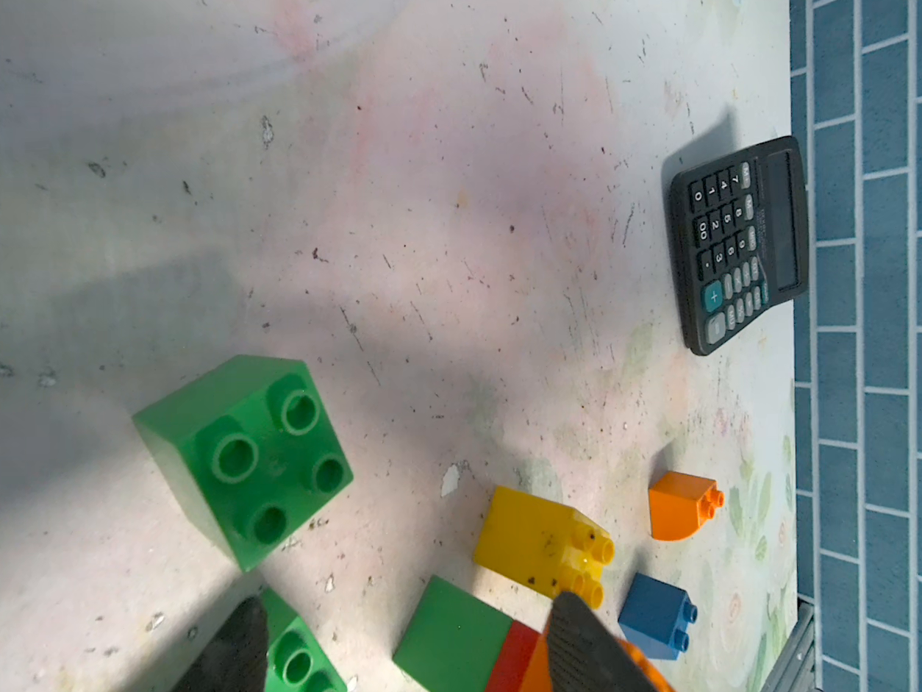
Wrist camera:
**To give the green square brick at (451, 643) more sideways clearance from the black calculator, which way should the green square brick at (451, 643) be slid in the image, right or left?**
left

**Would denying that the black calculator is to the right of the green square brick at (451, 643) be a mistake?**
yes

